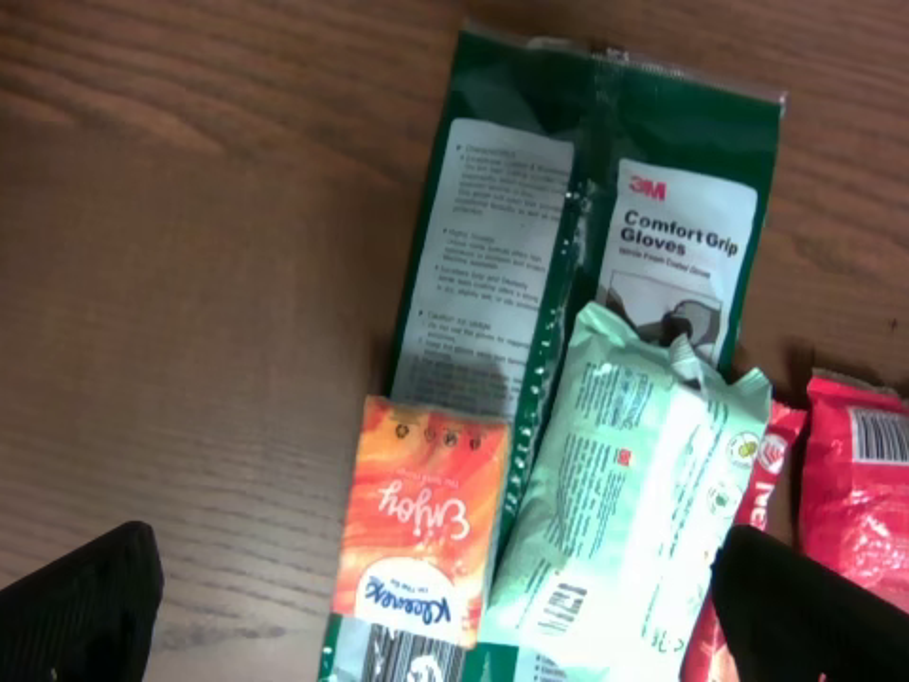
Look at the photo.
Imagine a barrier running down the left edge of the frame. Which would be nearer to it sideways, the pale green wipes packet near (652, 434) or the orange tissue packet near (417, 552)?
the orange tissue packet
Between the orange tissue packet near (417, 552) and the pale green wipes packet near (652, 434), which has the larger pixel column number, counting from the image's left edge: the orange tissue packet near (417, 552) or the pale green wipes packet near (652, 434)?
the pale green wipes packet
